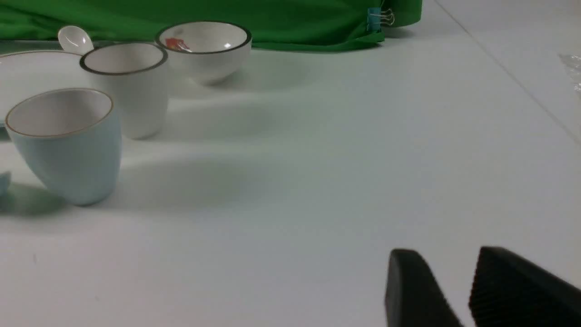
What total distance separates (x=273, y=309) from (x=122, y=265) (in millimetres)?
111

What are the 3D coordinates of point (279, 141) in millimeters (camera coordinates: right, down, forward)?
(-20, -30, 418)

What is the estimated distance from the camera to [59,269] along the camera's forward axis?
282 mm

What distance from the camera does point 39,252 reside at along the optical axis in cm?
29.3

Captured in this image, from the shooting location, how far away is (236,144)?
0.411 metres

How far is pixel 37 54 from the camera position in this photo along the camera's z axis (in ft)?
1.691

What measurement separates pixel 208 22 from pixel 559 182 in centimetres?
43.7

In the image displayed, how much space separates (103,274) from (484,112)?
1.387 ft

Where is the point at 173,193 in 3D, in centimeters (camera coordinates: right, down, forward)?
(-10.7, 1.9, 34.9)

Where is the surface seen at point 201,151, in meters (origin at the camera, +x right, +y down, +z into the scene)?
(-0.095, -0.018, 0.399)

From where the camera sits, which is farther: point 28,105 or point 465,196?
point 465,196

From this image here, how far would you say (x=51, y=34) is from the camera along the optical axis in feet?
1.956

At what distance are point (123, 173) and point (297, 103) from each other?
21.0cm

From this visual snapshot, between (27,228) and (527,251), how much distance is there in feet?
1.234

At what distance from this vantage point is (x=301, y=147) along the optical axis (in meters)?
0.412

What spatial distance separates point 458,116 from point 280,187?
23.8cm

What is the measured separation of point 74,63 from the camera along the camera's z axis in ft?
1.665

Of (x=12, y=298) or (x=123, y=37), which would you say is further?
(x=123, y=37)

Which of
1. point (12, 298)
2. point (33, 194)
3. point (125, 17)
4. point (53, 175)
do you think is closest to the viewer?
point (12, 298)

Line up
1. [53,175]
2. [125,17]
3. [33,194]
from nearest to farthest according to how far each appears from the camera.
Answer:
1. [53,175]
2. [33,194]
3. [125,17]

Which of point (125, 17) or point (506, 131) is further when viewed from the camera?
point (125, 17)

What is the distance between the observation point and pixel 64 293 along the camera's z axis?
267mm

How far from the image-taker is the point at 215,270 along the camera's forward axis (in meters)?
0.286
